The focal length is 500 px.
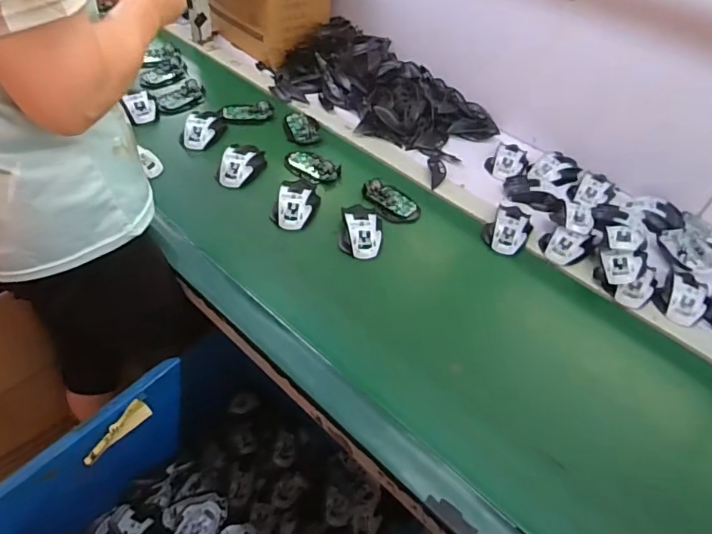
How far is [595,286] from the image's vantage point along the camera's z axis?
827 millimetres

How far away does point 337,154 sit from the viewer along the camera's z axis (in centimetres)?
102.5

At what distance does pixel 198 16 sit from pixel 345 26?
14.34 inches

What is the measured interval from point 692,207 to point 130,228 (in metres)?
0.986

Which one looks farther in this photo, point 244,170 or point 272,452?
point 272,452

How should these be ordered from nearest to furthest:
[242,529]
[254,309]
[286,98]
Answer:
[254,309], [242,529], [286,98]

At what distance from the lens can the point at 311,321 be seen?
0.736 metres

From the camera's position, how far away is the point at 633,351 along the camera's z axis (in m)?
0.767

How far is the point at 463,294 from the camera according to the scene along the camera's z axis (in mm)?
803

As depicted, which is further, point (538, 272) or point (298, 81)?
point (298, 81)

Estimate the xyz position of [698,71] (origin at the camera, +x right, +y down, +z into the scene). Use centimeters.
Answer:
(58.7, -33.6, 86.5)

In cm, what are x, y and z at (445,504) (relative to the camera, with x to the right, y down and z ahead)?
(10.0, 26.7, 56.7)

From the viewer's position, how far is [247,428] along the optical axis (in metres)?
1.047

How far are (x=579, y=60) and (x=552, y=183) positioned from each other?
0.832 ft

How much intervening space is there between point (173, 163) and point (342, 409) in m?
0.588

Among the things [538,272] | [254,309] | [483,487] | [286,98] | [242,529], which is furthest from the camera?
[286,98]

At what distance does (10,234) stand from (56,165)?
9.4 cm

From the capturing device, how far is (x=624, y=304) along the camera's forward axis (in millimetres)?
804

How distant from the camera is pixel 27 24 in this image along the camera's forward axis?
0.415 m

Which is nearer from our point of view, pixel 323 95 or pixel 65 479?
pixel 65 479

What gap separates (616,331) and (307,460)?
2.038ft

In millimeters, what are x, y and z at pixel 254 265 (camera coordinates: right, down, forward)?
(-161, -3, 800)

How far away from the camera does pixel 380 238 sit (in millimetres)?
839
